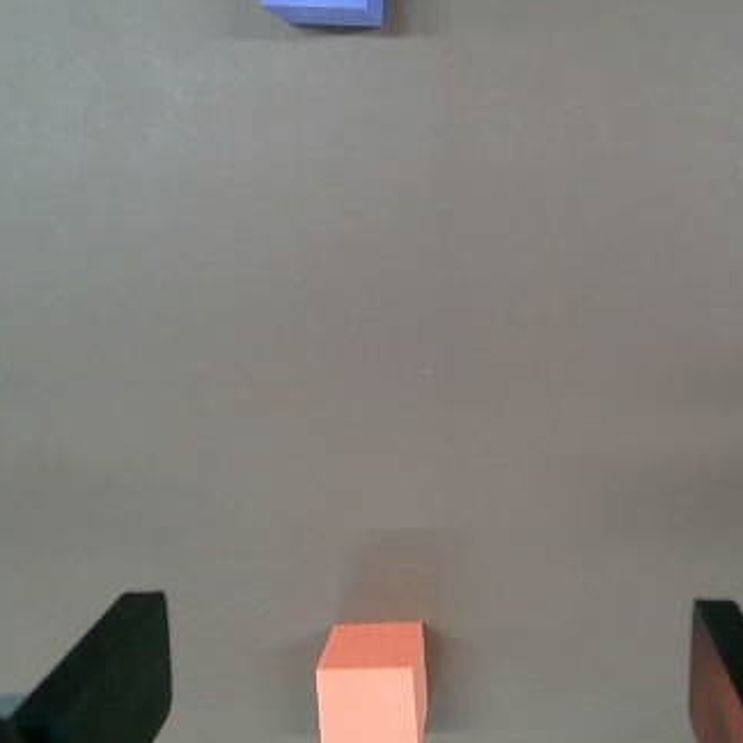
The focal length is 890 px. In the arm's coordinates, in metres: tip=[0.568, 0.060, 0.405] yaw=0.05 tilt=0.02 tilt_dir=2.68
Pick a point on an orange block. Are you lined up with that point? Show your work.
Orange block: pixel (370, 668)
Going straight down, the gripper lands at: (485, 320)
Gap right in the picture ≈ -0.072 m
Gap up in the picture ≈ -0.208 m
Picture right, in the arm's axes = (cos(yaw), sin(yaw)) = (cos(0.05), sin(0.05)) = (0.999, 0.050)
Picture up, in the arm's axes = (-sin(yaw), cos(yaw)) = (-0.050, 0.999)
Move = gap right * picture right + gap up * picture up = -0.072 * (0.999, 0.050) + (-0.208) * (-0.050, 0.999) = (-0.062, -0.211) m
New position = tip + move = (0.568, 0.060) + (-0.062, -0.211) = (0.506, -0.151) m
Distance to move = sqrt((-0.062)^2 + (-0.211)^2) = 0.220 m
Lined up (within 0.02 m)? 0.220 >= 0.02, so no
